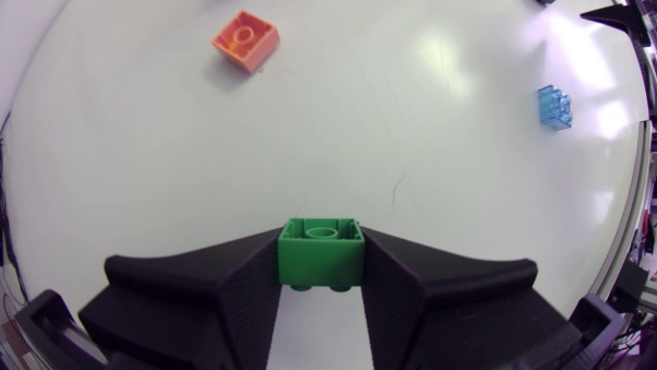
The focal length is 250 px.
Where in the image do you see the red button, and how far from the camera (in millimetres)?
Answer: I don't see the red button anywhere in the frame.
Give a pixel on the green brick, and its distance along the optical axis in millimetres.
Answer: (322, 249), 89 millimetres
